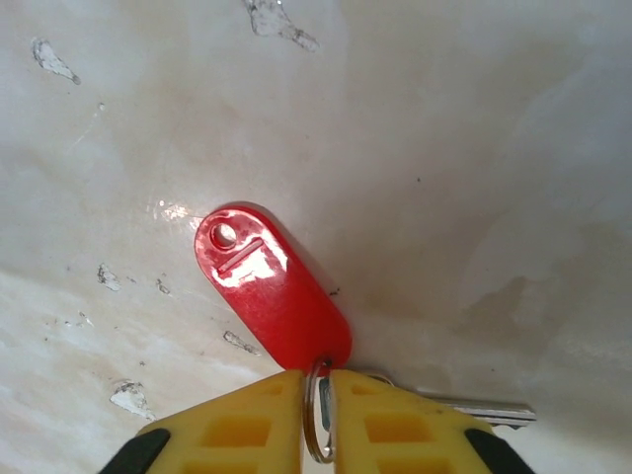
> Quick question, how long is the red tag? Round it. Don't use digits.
four centimetres
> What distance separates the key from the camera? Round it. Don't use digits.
ten centimetres
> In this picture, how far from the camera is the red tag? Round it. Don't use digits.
nine centimetres
